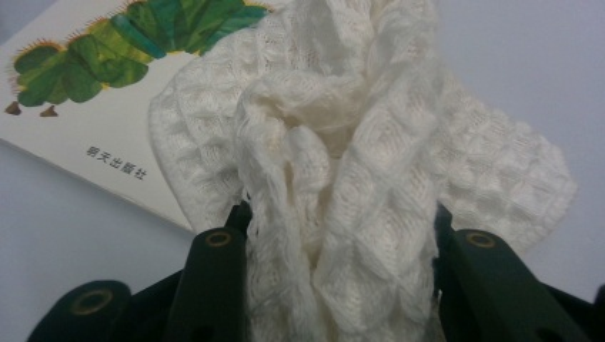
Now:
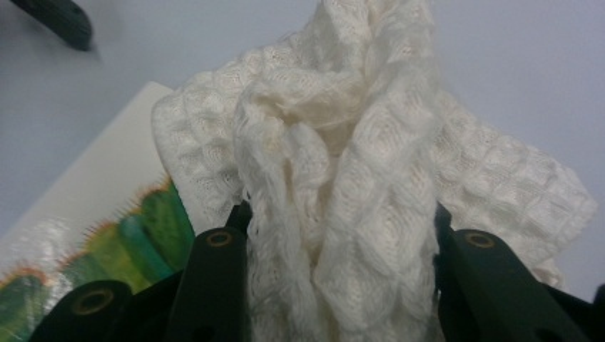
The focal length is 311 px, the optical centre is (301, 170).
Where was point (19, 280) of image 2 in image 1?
[39, 50]
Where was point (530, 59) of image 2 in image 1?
out of view
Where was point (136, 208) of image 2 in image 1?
[123, 13]
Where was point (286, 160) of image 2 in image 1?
moved
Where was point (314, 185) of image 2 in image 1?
moved
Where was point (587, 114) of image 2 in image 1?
out of view
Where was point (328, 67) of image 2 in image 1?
moved
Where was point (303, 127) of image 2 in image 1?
moved
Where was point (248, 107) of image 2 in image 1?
moved
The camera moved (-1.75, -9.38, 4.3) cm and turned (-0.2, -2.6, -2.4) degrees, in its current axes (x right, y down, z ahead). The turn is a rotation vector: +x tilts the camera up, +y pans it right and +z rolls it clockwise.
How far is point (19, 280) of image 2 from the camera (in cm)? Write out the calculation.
In image 1: (39, 50)
Lens distortion: small
Corrected for the turn = (39, 50) rotated by (0.2, 2.6, 2.4) degrees = (67, 43)
Disparity in y = 43 - 280 = -237 px
Pixels from centre = 43 - 170 = -127 px
Depth = (focal length * move down - pixels from centre * move ahead) / disparity = (311 * (-9.38) - (-127) * 4.3) / (-237) = (-2917.18 - (-546.1)) / (-237) = -2371.08 / (-237) = 10.0 cm
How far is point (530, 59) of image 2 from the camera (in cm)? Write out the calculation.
In image 1: out of view, so can't triangulate
Estimated depth ~ 16.5 cm
